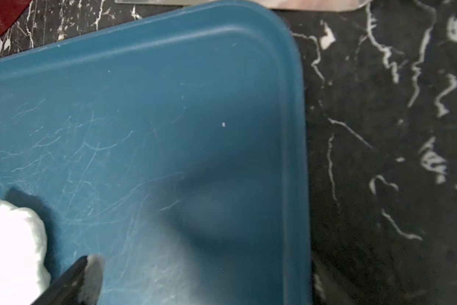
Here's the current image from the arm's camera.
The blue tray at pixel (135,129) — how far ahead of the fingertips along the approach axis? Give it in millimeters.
60 millimeters

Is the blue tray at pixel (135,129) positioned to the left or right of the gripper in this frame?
left

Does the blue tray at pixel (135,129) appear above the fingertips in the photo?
yes

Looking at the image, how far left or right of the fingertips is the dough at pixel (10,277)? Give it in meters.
left: 0.121 meters

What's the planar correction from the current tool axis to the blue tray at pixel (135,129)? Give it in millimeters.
left: 38 millimeters and up: 25 millimeters

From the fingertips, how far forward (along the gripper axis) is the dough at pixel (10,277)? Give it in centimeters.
3.6 centimeters

